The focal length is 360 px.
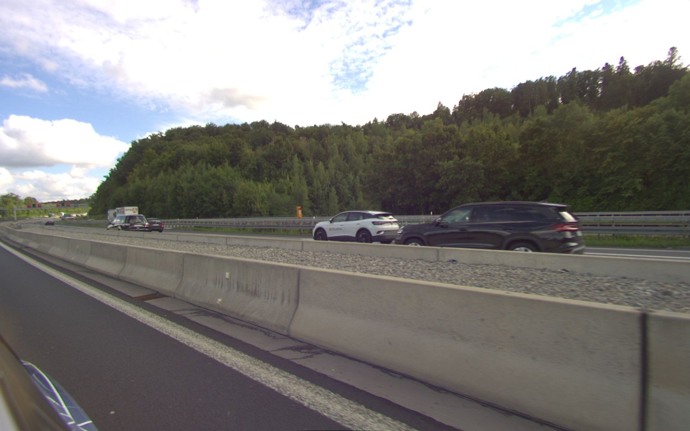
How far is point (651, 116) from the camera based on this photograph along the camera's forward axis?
38542 millimetres

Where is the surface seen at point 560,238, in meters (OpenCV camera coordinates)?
(4.67, 0.49, 7.60)

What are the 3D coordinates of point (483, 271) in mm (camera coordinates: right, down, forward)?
(1949, 756, 4858)

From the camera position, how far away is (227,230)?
121ft

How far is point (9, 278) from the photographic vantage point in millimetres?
9735

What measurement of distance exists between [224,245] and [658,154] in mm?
44268

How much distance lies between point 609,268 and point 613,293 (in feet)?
3.88

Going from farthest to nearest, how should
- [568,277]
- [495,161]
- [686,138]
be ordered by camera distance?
[495,161] > [686,138] > [568,277]

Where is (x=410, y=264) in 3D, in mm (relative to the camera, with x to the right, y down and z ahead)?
(1136, 785, 5782)

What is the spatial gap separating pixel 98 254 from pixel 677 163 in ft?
152

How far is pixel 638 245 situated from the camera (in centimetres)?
678

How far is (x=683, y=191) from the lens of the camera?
3412 cm

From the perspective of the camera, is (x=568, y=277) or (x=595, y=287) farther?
(x=568, y=277)

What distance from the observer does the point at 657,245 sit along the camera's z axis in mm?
6757

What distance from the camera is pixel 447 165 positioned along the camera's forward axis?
44.0 meters

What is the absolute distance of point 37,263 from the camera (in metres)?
13.4

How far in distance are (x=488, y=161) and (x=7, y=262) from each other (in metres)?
44.9

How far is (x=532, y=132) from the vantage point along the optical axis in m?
45.5

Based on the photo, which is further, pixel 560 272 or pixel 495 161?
pixel 495 161

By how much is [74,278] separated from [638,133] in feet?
155

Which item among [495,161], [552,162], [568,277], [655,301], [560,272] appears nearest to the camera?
[655,301]

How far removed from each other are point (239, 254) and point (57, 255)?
11.7m

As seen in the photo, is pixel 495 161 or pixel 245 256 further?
pixel 495 161
